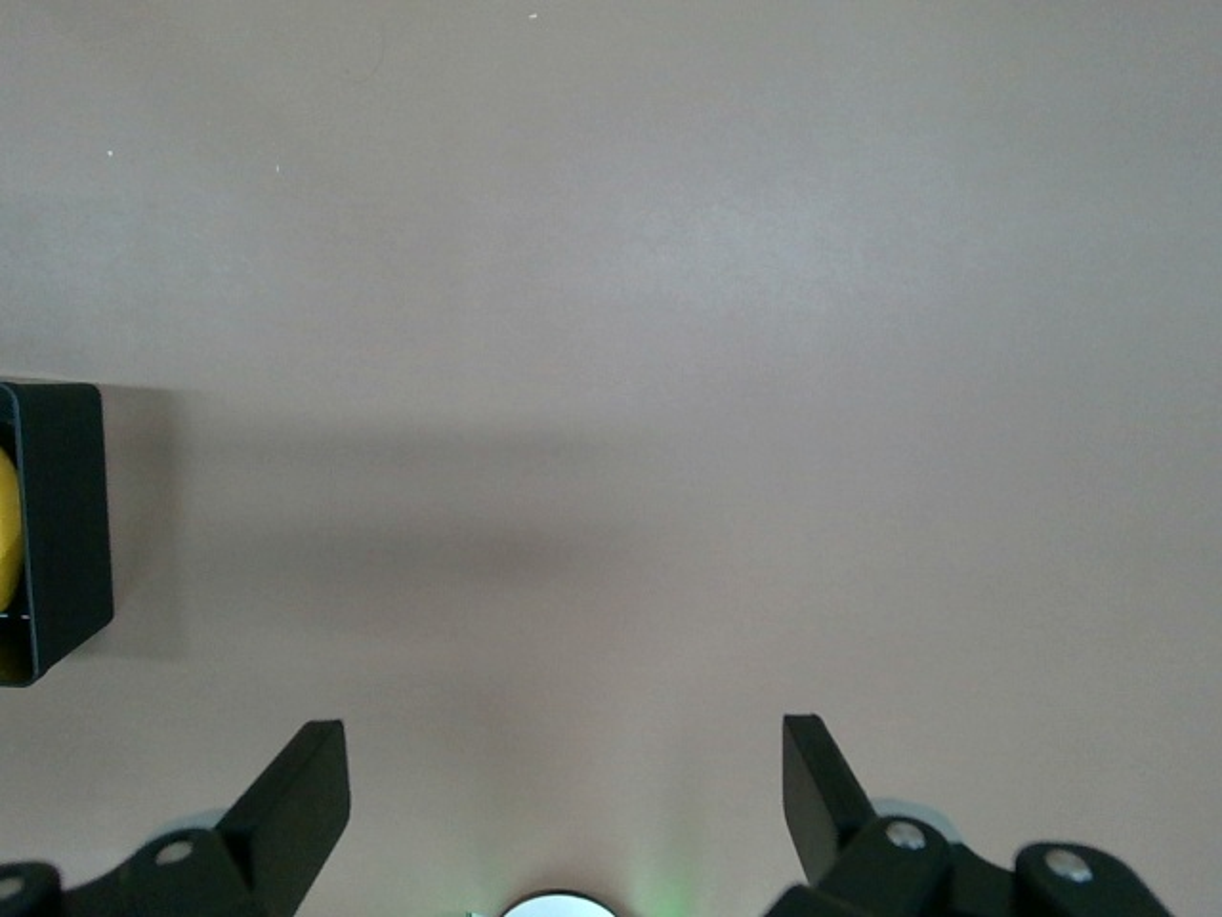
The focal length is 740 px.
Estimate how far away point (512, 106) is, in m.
0.592
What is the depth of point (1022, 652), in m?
0.666
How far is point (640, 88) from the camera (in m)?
0.588
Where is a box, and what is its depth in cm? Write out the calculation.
Position in the image: (69, 514)
Opposite edges: (57, 383), (57, 663)
Size in pixels = 663 − 383 = 280 px
Real size ≈ 22.8 cm
Distance from the camera = focal length × real size / size in pixels = 740 × 22.8 / 280 = 60.3 cm
